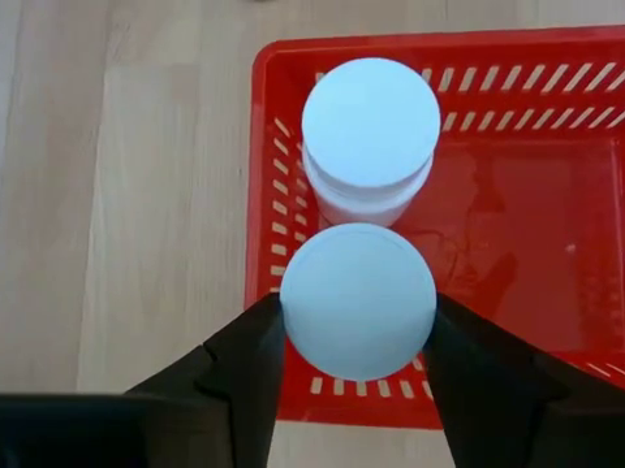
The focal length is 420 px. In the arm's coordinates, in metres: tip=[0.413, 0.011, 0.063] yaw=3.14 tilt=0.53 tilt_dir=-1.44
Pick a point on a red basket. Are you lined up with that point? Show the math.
Red basket: at (555, 222)
Where the gripper would land: (339, 311)
Gap right in the picture ≈ 0.085 m
Gap up in the picture ≈ 0.034 m
Picture right, in the arm's axes = (cos(yaw), sin(yaw)) = (cos(3.14), sin(3.14)) = (-1.000, 0.002)
Picture up, in the arm's axes = (-sin(yaw), cos(yaw)) = (-0.002, -1.000)
Move = gap right · picture right + gap up · picture up = 0.085 · (-1.000, 0.002) + 0.034 · (-0.002, -1.000) = (-0.085, -0.034) m
Goal = tip + move = (0.413, 0.011) + (-0.085, -0.034) = (0.328, -0.023) m
Length of the move = √((-0.085)² + (-0.034)²) = 0.092 m
Lined up (within 0.02 m)? 0.092 ≥ 0.02, so no
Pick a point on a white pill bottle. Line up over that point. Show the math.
White pill bottle: at (370, 111)
Where the gripper would land: (339, 311)
Gap right in the picture ≈ 0.009 m
Gap up in the picture ≈ 0.050 m
Picture right, in the arm's axes = (cos(yaw), sin(yaw)) = (cos(3.14), sin(3.14)) = (-1.000, 0.002)
Picture up, in the arm's axes = (-sin(yaw), cos(yaw)) = (-0.002, -1.000)
Move = gap right · picture right + gap up · picture up = 0.009 · (-1.000, 0.002) + 0.050 · (-0.002, -1.000) = (-0.009, -0.050) m
Goal = tip + move = (0.413, 0.011) + (-0.009, -0.050) = (0.404, -0.039) m
Length of the move = √((-0.009)² + (-0.050)²) = 0.051 m
Lined up before moving (within 0.02 m)? 0.051 ≥ 0.02, so no
